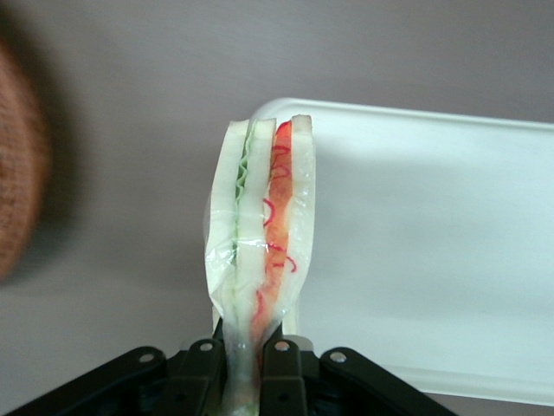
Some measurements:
**dist the spot at (408,367) to the spot at (194,227)? Report lengths in cm.**
25.4

**The spot at (408,367) — depth? Report lengths in cm.**
33.7

**Report the depth value at the spot at (93,218). Report lengths in cm.**
30.2

**Pick the nearer of the spot at (80,328) and the spot at (248,306).**
spot at (248,306)

**Give me the depth of the spot at (194,227). Report lengths in cm.**
30.1

**Please report the distance between the lens and the spot at (141,393). Report lengths in cm.**
10.3

**How far is the spot at (182,394) from where the picture was taken? Report lengths in cm.**
8.7

